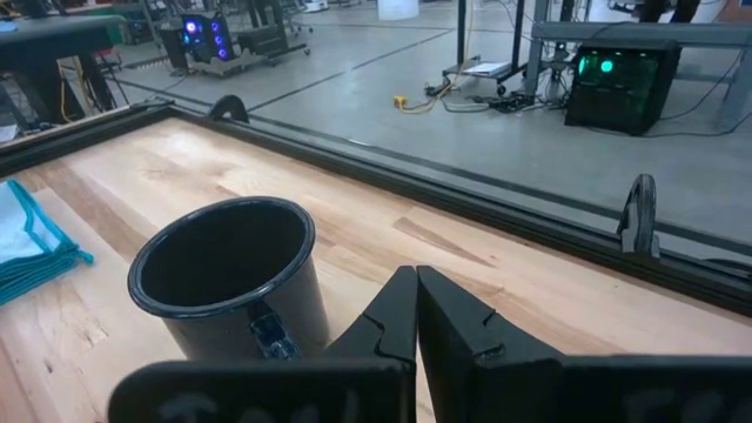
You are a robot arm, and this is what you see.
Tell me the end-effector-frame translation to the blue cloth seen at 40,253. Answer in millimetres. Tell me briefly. You'd move 320 mm left, 100 mm down and 214 mm forward.
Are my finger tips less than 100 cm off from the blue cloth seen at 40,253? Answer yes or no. yes
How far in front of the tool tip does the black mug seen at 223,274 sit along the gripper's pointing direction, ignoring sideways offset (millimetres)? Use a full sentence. Depth-wise, along the approach, the black mug seen at 223,274 lies in front of the fingers by 137 mm.
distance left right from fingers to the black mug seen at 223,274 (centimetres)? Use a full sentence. Lining my fingers up with the black mug seen at 223,274 takes a sideways move of 12 cm left.
